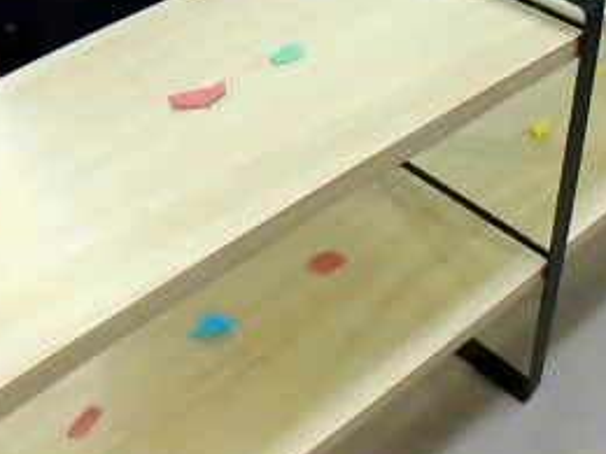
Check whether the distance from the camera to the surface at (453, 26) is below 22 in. yep
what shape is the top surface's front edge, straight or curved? Straight
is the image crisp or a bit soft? A bit soft and blurry
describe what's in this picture A light wood shelf unit with a black frame, with small scraps of pink, green, blue, red and yellow material scattered on its two levels.
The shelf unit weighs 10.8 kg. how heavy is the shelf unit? 10.8 kg
